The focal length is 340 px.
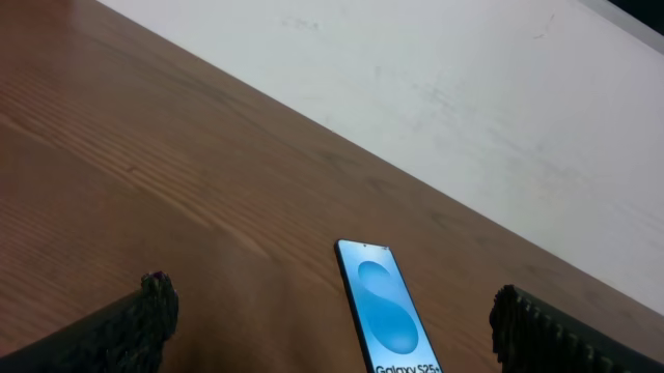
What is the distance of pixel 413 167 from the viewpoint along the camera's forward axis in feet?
2.054

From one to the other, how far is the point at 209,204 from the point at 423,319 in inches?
9.92

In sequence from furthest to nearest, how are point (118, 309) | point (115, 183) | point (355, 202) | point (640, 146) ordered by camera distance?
1. point (640, 146)
2. point (355, 202)
3. point (115, 183)
4. point (118, 309)

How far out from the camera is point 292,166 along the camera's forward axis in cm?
46.5

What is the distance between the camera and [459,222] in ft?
1.896

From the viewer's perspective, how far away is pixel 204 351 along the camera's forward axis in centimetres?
22.9

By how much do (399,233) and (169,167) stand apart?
11.68 inches

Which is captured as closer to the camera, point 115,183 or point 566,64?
point 115,183

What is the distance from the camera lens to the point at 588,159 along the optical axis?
0.570 metres

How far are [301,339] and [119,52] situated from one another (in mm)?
472

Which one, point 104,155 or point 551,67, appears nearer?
point 104,155

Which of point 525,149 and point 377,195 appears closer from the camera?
point 377,195

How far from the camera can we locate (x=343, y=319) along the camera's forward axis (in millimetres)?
306

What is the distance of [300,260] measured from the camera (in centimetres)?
33.6

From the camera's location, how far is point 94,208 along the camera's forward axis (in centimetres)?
27.2

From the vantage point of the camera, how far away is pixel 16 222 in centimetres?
23.5

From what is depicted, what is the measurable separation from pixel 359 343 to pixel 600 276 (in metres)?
0.646

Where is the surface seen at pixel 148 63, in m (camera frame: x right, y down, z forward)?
(-0.275, -0.182, 0.493)

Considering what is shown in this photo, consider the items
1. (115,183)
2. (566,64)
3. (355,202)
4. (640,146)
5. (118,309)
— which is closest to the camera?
(118,309)

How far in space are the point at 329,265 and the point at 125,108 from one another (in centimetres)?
29.6

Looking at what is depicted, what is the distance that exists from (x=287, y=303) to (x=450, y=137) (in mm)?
427

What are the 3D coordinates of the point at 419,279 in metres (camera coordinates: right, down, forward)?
(0.102, 0.111, 0.406)

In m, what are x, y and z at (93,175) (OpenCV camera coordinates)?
(-0.214, -0.010, 0.296)
